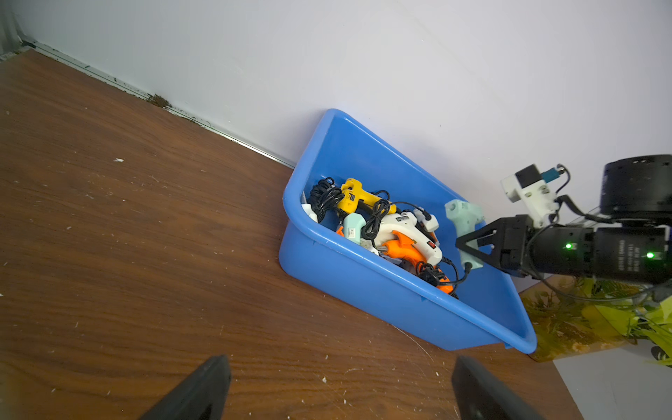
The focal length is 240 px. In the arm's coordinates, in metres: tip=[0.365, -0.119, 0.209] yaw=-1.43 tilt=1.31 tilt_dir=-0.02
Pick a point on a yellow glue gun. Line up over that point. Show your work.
Yellow glue gun: at (354, 198)
Going straight down, the gripper lands: below the image
Gap right in the image ≈ 0.107 m
Gap up in the image ≈ 0.289 m
Image right, in the arm's axes = (cos(yaw), sin(yaw)) = (cos(-1.43), sin(-1.43)) = (0.140, -0.990)
Image up, in the arm's axes = (-sin(yaw), cos(yaw)) = (0.990, 0.140)
Move = gap right * image right + gap up * image up = 0.107 * (0.140, -0.990) + 0.289 * (0.990, 0.140) = (0.301, -0.065) m
Goal = tip + move = (0.365, -0.119) + (0.301, -0.065) = (0.666, -0.184) m
Distance to move = sqrt(0.301^2 + (-0.065)^2) = 0.308 m
Already lined up (within 0.02 m)? 0.308 >= 0.02, so no
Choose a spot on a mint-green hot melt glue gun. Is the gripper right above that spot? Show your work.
Mint-green hot melt glue gun: at (465, 218)
Going straight down, the gripper lands: below the image
Gap right in the image ≈ 0.283 m
Gap up in the image ≈ 0.266 m
Image right, in the arm's axes = (cos(yaw), sin(yaw)) = (cos(-1.43), sin(-1.43)) = (0.140, -0.990)
Image up, in the arm's axes = (-sin(yaw), cos(yaw)) = (0.990, 0.140)
Move = gap right * image right + gap up * image up = 0.283 * (0.140, -0.990) + 0.266 * (0.990, 0.140) = (0.303, -0.243) m
Goal = tip + move = (0.365, -0.119) + (0.303, -0.243) = (0.668, -0.362) m
Distance to move = sqrt(0.303^2 + (-0.243)^2) = 0.388 m
Lined up (within 0.02 m)? 0.388 >= 0.02, so no
